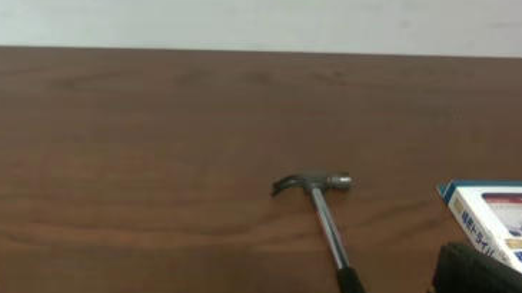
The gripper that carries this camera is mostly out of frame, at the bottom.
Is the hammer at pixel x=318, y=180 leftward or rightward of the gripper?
I'd say right.
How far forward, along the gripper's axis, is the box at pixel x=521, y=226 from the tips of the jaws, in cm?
The box at pixel x=521, y=226: 19.0cm.
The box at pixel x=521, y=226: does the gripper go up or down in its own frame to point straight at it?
It's down.
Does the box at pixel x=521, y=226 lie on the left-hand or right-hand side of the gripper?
The box at pixel x=521, y=226? right.
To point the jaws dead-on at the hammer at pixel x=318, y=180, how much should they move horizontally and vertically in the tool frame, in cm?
You'd move 8.8cm to the right and 13.5cm down.
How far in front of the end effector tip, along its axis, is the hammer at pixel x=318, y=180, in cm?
I'd say 24.7cm.
